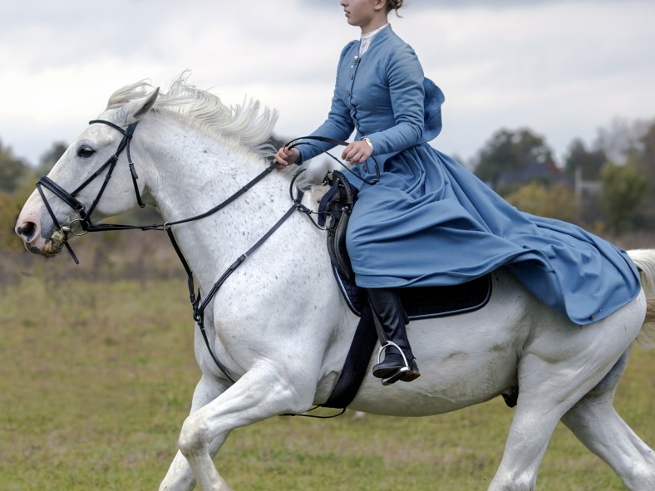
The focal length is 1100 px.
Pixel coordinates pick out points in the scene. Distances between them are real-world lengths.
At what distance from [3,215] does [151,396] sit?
8.08 m

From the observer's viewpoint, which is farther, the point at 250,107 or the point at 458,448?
the point at 458,448

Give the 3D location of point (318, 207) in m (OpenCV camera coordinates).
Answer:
(-0.05, -0.20, 5.79)

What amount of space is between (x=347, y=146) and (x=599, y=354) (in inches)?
72.4

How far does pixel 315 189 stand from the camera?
599cm

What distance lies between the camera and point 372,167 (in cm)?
590

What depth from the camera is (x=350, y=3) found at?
5.95 meters

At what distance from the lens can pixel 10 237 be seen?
64.7 feet

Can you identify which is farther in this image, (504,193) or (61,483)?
(504,193)

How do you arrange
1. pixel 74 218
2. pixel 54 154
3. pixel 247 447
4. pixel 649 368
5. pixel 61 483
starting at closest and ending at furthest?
pixel 74 218 → pixel 61 483 → pixel 247 447 → pixel 649 368 → pixel 54 154

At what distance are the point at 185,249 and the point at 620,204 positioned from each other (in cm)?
3931

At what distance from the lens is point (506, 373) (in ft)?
19.8

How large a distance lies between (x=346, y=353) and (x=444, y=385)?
1.86ft

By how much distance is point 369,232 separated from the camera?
5563 millimetres

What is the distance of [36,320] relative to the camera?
657 inches

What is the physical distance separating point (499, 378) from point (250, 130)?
76.0 inches

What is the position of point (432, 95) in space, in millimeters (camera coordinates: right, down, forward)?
(582, -828, 6076)

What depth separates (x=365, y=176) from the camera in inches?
231

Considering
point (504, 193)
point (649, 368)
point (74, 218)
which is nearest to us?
point (74, 218)

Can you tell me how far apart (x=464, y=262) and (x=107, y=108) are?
2031mm

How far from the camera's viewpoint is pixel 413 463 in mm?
10286

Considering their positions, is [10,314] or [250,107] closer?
[250,107]

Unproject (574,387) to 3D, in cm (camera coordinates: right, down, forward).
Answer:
(137, 79, 602)
